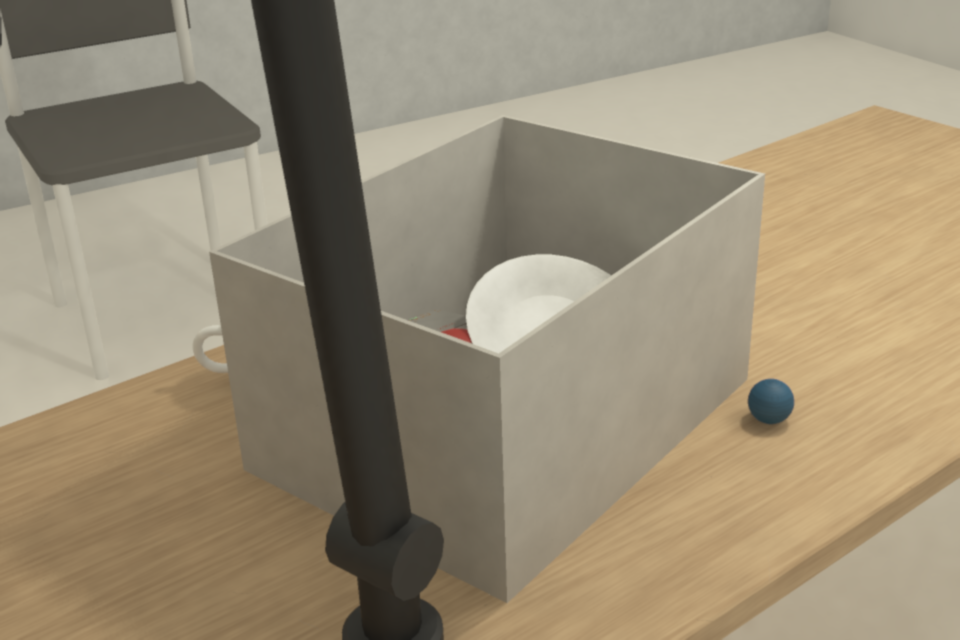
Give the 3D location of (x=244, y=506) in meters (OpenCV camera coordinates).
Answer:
(-0.205, 0.162, 1.037)

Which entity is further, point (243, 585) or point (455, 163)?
point (455, 163)

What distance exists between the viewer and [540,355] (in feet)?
2.807

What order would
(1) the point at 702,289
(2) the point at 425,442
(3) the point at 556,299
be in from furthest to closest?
(3) the point at 556,299, (1) the point at 702,289, (2) the point at 425,442

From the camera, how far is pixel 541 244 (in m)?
1.285

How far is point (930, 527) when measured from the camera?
1956 millimetres

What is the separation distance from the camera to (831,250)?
1442 mm

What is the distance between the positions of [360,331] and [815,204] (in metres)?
1.013

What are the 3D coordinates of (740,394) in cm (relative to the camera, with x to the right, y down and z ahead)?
(25.5, 7.3, 116.8)

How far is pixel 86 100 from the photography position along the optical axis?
2606mm

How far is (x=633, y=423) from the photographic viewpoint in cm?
101.0

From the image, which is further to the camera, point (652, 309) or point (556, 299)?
point (556, 299)

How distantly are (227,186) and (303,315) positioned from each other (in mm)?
2525

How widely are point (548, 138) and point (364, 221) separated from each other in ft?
1.880

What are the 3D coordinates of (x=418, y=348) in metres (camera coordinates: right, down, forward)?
(-0.045, 0.021, 0.863)

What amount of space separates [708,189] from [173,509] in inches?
22.39

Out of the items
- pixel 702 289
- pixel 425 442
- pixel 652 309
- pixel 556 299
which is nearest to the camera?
pixel 425 442

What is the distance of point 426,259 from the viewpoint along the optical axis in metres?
1.209

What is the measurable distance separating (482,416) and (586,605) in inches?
7.17

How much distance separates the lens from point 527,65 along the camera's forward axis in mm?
3925

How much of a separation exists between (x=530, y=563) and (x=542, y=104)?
3100 mm

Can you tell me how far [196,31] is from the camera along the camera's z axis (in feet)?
10.931

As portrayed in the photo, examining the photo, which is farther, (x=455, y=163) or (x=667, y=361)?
(x=455, y=163)
